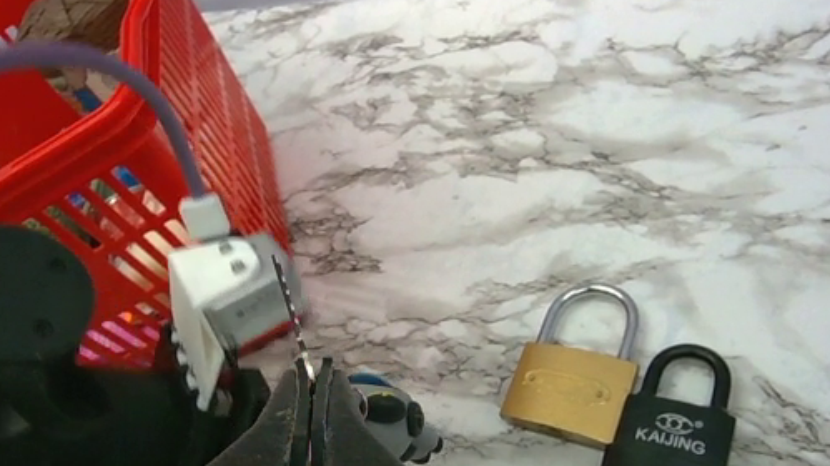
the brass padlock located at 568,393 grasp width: 6.2 centimetres
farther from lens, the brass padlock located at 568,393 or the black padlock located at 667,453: the brass padlock
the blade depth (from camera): 28.2 centimetres
